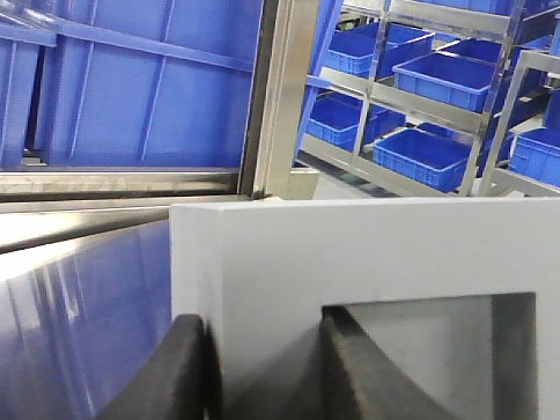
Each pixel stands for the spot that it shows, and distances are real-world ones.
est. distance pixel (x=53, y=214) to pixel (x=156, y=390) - 22.9in.
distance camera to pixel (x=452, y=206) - 5.0in.
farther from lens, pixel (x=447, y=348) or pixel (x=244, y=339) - Pixel (x=447, y=348).
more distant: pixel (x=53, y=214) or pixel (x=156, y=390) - Pixel (x=53, y=214).
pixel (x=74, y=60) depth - 25.7in.
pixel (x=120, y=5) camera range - 26.2in.
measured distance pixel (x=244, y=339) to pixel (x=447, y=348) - 2.0in.
